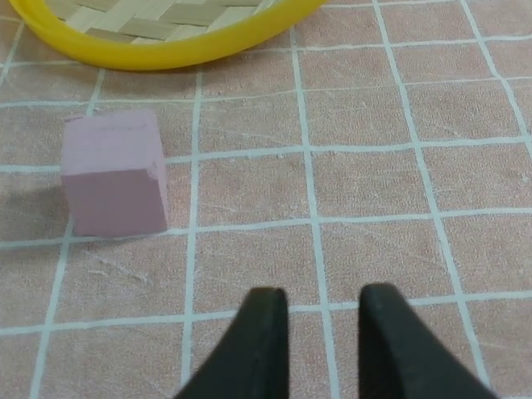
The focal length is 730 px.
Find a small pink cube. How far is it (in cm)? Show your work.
Pixel: (112, 155)
Edges: (106, 114), (120, 236)
Span in pixels = √((120 − 106)² + (236 − 114)²) = 123 px
Physical span ≈ 4.7 cm
Depth = focal length × physical span ÷ span in pixels = 730 × 4.7 ÷ 123 = 27.9 cm
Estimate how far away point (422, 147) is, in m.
0.313
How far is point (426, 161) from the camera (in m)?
0.306
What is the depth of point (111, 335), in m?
0.249
